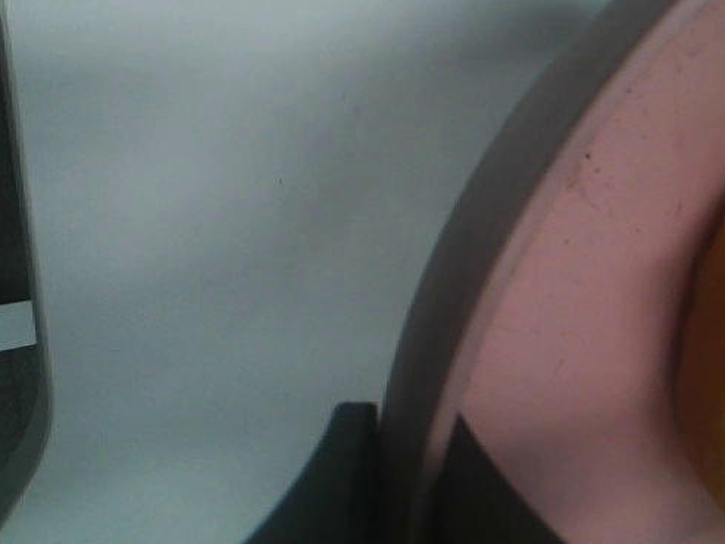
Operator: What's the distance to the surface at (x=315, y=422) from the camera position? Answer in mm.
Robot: 262 millimeters
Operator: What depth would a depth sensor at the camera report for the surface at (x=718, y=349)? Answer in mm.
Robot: 124 millimeters
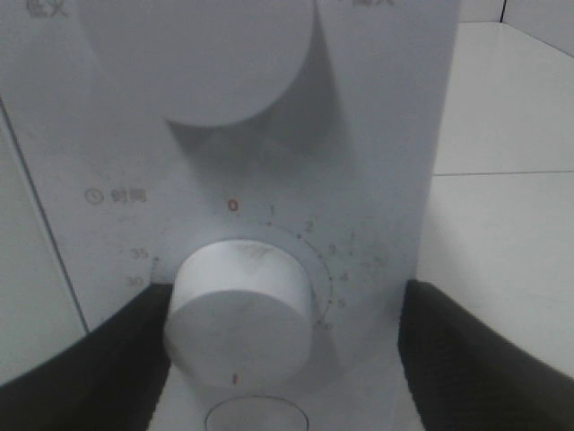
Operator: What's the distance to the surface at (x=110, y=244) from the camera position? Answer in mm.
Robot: 114 millimeters
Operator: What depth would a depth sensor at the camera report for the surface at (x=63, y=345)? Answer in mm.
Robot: 134 millimeters
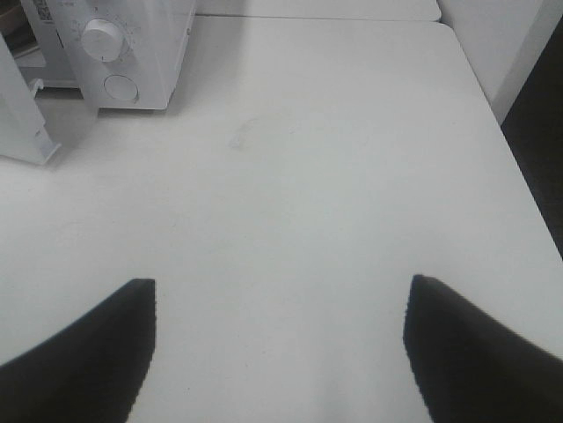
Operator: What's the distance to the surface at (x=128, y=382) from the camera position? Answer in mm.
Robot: 99 millimeters
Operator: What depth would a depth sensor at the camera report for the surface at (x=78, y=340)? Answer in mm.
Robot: 84 millimeters
